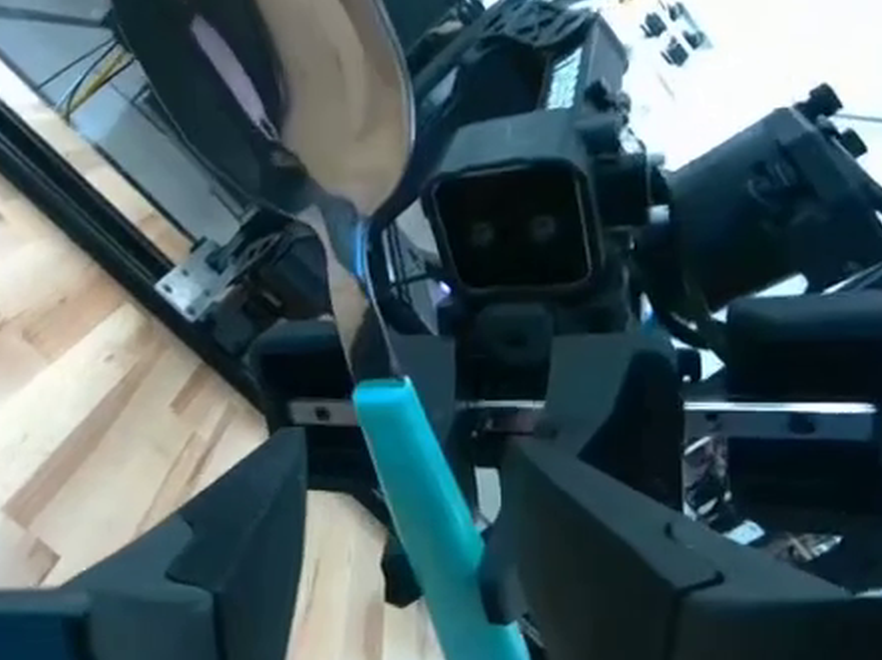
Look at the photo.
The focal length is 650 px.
For the handle near 426,503, what's the left/right correction for the gripper in cm?
right 0.4 centimeters
How much do I need to move up or down, in my own frame, to center the gripper on the handle near 426,503 in cm?
down 1.1 centimeters
